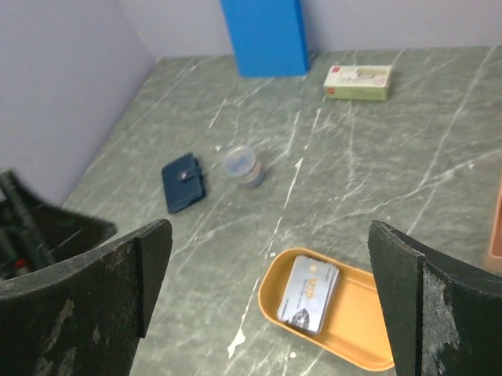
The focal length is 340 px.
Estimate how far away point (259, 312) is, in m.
0.476
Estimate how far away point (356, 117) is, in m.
0.600
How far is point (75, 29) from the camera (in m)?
0.734
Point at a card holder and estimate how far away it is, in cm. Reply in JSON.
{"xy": [182, 171], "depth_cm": 63.3}
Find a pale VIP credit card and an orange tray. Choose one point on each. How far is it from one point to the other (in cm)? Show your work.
Pale VIP credit card: pixel (314, 274), depth ≈ 44.8 cm
Orange tray: pixel (353, 337), depth ≈ 42.1 cm
Gap across the image ≈ 8.5 cm
Depth gap = 44.8 − 42.1 = 2.7 cm
Straight-line distance = √(gap across the image² + depth gap²) = √(8.5² + 2.7²) = 8.9 cm
